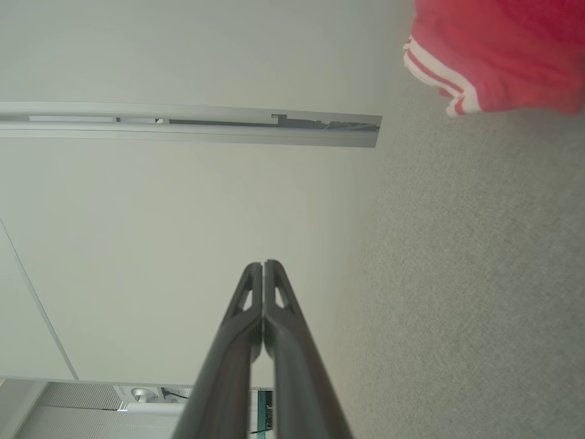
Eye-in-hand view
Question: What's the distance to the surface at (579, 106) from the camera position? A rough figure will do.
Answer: 14 cm

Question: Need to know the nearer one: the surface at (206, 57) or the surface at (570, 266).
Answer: the surface at (570, 266)

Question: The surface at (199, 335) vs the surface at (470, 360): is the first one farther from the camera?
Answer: yes

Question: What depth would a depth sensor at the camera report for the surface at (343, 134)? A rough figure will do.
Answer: 72 cm

